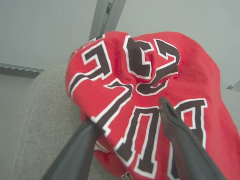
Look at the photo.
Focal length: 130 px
closer to viewer the surface at x=207, y=36 vs the surface at x=75, y=4: the surface at x=75, y=4
the surface at x=232, y=99 or the surface at x=5, y=10 nearer camera: the surface at x=232, y=99
depth of the surface at x=66, y=24: 0.446 m
